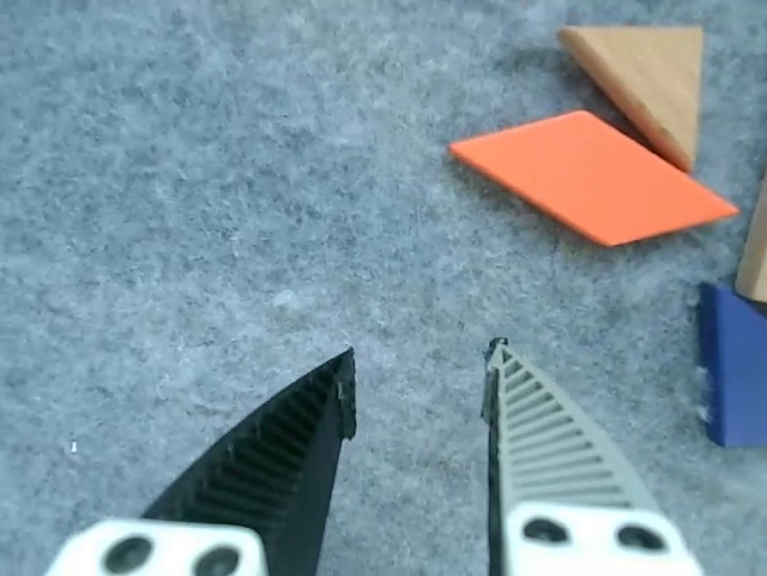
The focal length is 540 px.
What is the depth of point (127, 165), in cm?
14.6
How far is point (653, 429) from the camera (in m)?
0.156
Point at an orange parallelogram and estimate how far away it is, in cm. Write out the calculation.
Pixel: (593, 177)
Edges: (565, 224), (621, 133)
Apparent size = √((621 - 565)² + (224 - 133)²) = 107 px
Physical size ≈ 2.5 cm
Depth = focal length × physical size / apparent size = 540 × 2.5 / 107 = 12.6 cm
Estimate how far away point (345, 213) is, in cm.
14.8
